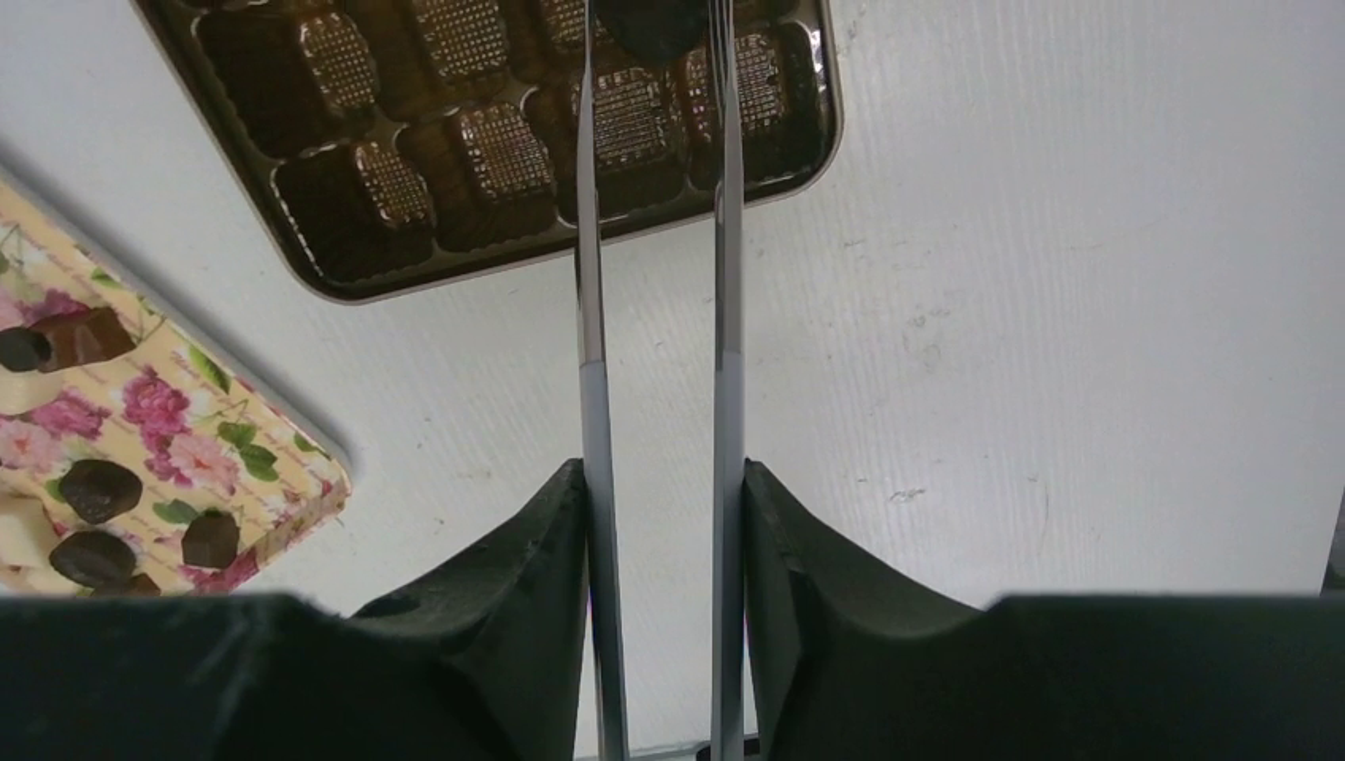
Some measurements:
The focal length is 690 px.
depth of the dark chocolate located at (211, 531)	34.0 cm
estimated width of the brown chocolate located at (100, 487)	3.2 cm
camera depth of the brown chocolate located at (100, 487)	32.4 cm
